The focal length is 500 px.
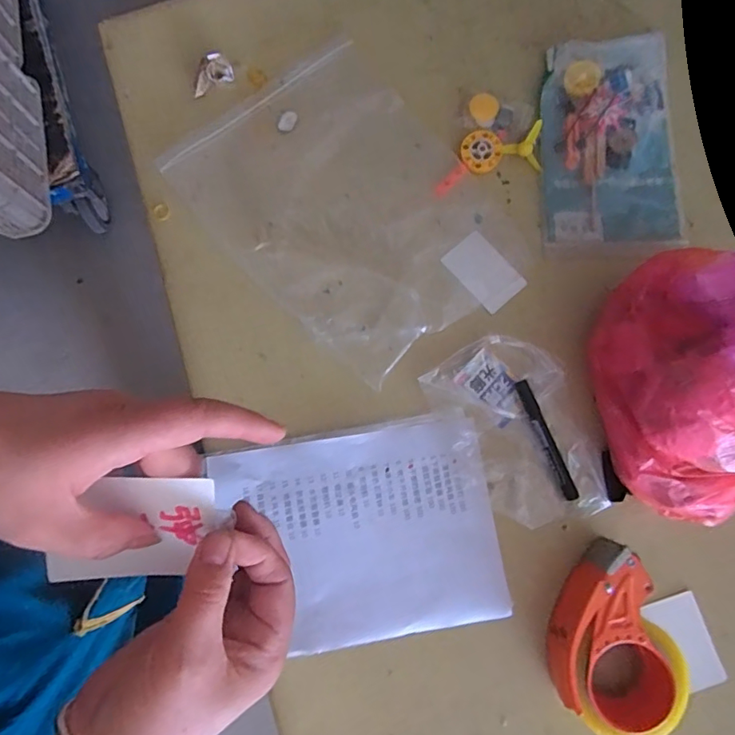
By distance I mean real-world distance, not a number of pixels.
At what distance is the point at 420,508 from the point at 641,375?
259 millimetres

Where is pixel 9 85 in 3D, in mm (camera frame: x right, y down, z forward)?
(-809, -639, 1139)

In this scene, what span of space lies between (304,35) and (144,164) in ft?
0.88

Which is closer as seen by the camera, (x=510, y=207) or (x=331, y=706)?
(x=331, y=706)

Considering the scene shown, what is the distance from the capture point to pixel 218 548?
0.26 metres

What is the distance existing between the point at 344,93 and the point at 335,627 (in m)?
0.63

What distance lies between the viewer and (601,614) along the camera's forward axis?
0.47m

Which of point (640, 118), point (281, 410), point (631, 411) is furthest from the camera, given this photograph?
point (640, 118)

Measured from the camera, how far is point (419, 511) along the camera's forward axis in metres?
0.55

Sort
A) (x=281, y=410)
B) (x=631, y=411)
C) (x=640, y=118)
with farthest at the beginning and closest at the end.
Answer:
(x=640, y=118) → (x=281, y=410) → (x=631, y=411)

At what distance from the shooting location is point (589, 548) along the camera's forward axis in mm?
538

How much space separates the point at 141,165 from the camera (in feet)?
2.03

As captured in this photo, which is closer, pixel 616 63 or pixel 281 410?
pixel 281 410

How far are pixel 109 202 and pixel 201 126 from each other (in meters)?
0.99

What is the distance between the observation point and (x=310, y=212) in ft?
1.98

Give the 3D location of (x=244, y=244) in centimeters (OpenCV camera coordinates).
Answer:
(-14.4, -14.4, 59.2)

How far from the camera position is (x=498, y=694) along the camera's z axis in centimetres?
51.7

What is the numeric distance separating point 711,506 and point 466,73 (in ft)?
1.89

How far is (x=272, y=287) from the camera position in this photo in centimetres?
59.1

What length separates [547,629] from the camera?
518 mm

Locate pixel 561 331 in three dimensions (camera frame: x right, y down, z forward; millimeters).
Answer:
(226, -42, 588)

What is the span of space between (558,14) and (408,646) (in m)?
0.79
